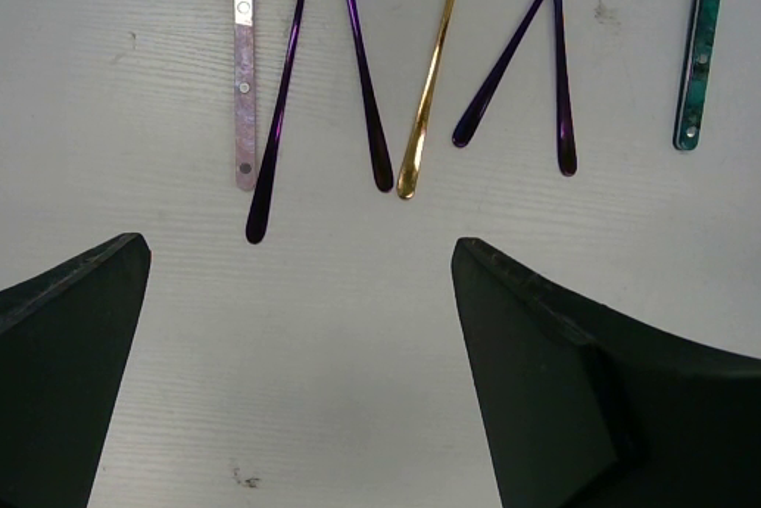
Prompt: If this picture were projected onto a screen, which side would the pink-handled spoon @ (243,40) be on for the audience in front: left or right?
Response: Left

Prompt: Which way would a fan aimed from the teal-handled spoon @ (699,40) at the gold spoon @ (443,40) push the air, left or right as seen by the camera?
Response: Left

Prompt: Tapping the purple spoon @ (286,71) on its left side as the camera sees it: will that move the purple spoon @ (286,71) away from the gold spoon @ (443,40)?
Response: No

Prompt: Which direction, right or left, in the image should the pink-handled spoon @ (243,40) be carried to place it onto the crossed purple fork @ (560,40)?
Response: Right

Prompt: After a vertical flip of this frame, where would the teal-handled spoon @ (699,40) appear: left or right?
Response: Right

